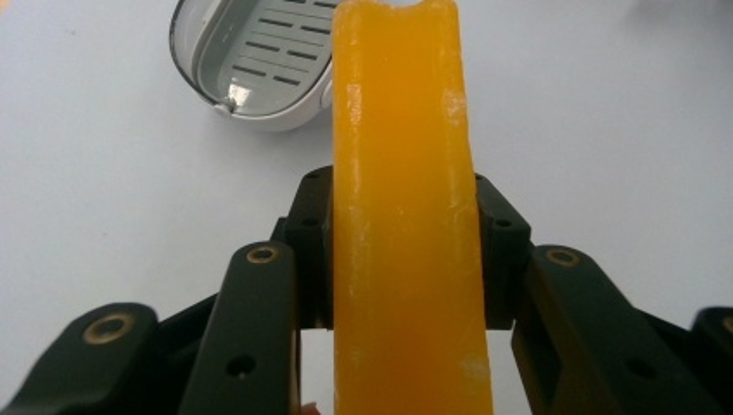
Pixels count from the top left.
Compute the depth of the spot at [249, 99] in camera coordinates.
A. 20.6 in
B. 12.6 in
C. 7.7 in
C. 7.7 in
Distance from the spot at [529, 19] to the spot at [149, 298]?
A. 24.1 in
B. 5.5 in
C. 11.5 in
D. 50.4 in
C. 11.5 in
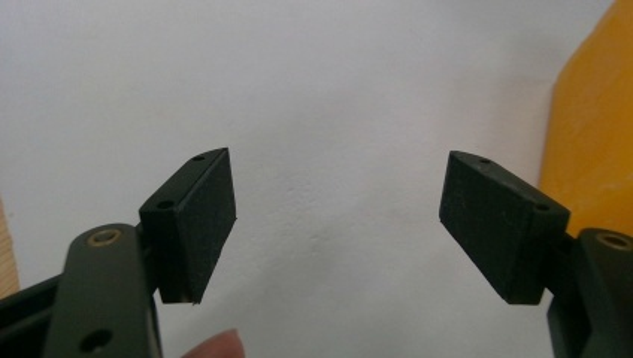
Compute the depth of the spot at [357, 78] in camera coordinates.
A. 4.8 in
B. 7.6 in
B. 7.6 in
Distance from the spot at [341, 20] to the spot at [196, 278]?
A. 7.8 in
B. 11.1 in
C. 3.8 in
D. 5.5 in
A. 7.8 in
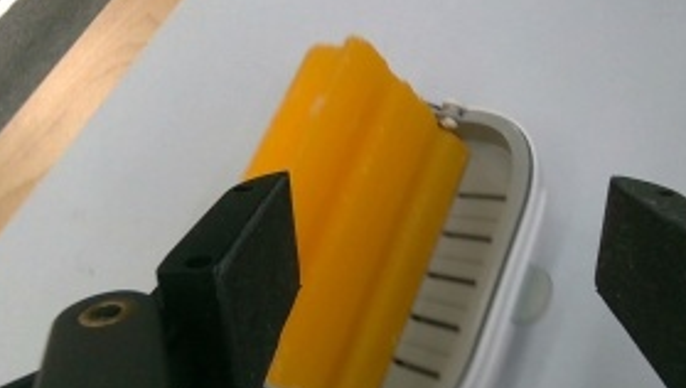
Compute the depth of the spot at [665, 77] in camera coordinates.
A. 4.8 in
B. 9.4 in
B. 9.4 in
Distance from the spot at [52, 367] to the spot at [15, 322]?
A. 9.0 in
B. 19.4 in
A. 9.0 in
